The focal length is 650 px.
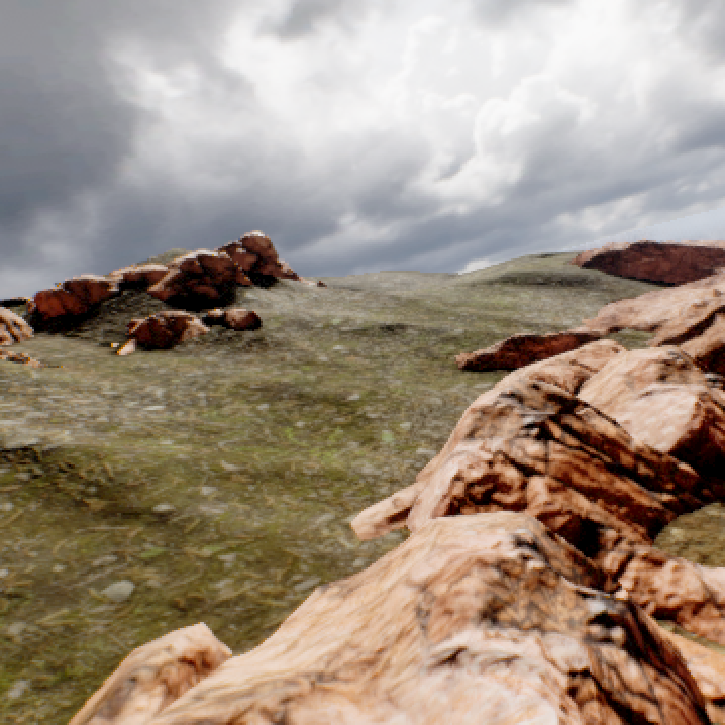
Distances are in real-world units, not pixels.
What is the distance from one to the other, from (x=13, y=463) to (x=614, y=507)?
110 feet

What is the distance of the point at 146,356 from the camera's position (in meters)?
66.3

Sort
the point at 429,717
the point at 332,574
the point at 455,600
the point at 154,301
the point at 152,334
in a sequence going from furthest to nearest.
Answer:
the point at 154,301 → the point at 152,334 → the point at 332,574 → the point at 455,600 → the point at 429,717

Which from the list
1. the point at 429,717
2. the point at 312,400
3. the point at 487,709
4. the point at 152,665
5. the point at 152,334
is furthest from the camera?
the point at 152,334

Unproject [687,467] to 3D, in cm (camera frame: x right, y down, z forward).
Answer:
(1941, 633, 3601)

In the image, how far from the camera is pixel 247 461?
1677 inches

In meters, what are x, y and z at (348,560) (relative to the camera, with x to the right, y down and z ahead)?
(-0.48, 9.68, 32.03)

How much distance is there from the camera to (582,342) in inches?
2601

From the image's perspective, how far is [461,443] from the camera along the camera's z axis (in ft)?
120

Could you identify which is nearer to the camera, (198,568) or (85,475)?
(198,568)

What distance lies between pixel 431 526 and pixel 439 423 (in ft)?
73.1

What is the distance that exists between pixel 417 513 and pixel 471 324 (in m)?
44.1

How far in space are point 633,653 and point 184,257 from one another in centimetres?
7152

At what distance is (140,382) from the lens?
59.2 m

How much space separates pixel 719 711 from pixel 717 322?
170 ft

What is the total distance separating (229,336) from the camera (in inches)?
2739

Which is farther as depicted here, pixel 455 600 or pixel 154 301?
pixel 154 301

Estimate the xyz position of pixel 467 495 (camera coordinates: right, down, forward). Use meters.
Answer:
(5.20, 6.47, 30.80)

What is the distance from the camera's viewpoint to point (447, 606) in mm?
20522

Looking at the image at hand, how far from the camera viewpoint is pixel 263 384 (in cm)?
5811

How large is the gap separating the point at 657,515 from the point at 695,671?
1127 cm

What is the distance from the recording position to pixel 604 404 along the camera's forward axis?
151ft

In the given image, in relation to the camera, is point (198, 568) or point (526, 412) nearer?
point (198, 568)
